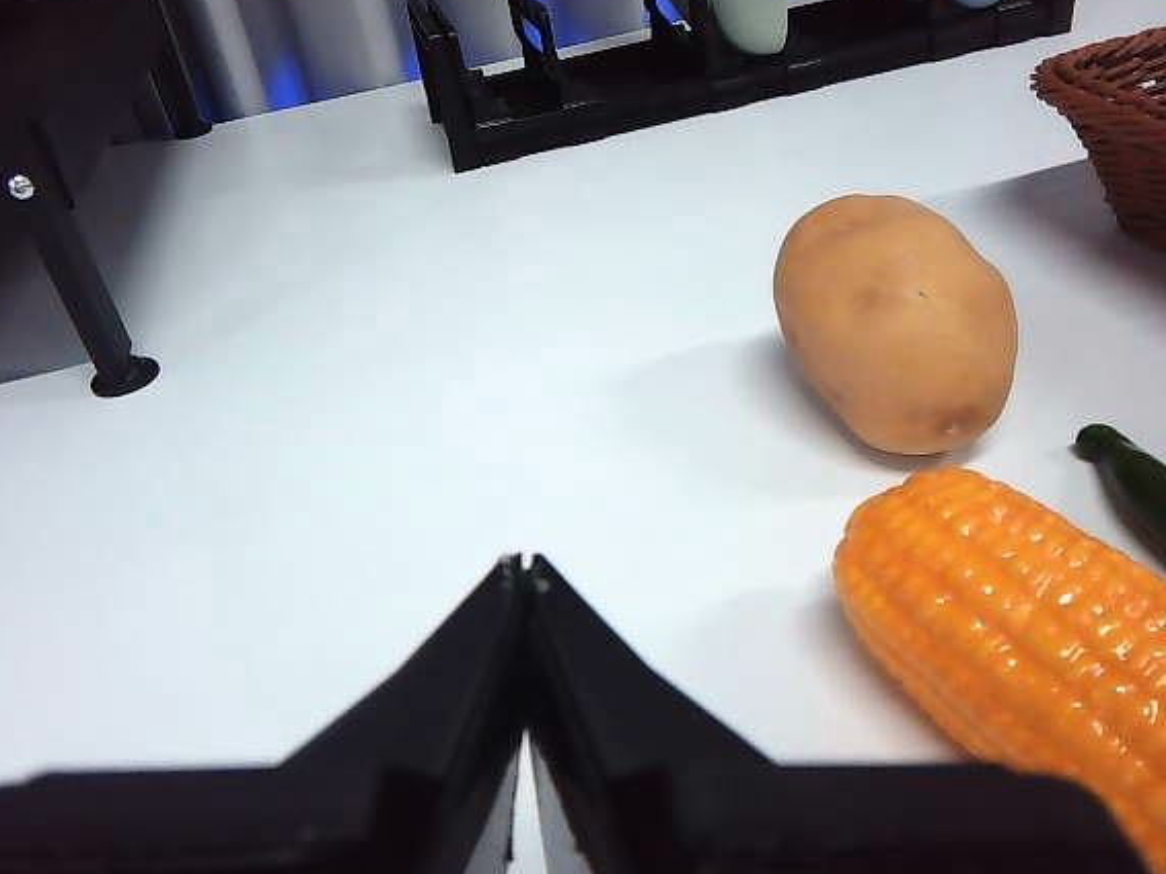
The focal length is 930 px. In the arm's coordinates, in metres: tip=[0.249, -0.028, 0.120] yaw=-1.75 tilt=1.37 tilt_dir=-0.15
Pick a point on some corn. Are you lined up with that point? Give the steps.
Corn: at (1014, 622)
Spot straight below the gripper: below the picture
Offset right in the picture ≈ 0.089 m
Offset up in the picture ≈ 0.035 m
Picture right, in the arm's axes = (cos(yaw), sin(yaw)) = (cos(-1.75), sin(-1.75)) = (-0.178, -0.984)
Picture up, in the arm's axes = (-sin(yaw), cos(yaw)) = (0.984, -0.178)
Move = offset right × picture right + offset up × picture up = 0.089 × (-0.178, -0.984) + 0.035 × (0.984, -0.178) = (0.019, -0.094) m
New position = tip + move = (0.249, -0.028) + (0.019, -0.094) = (0.268, -0.122) m
Length of the move = √(0.019² + (-0.094)²) = 0.096 m
Lined up (within 0.02 m)? 0.096 ≥ 0.02, so no
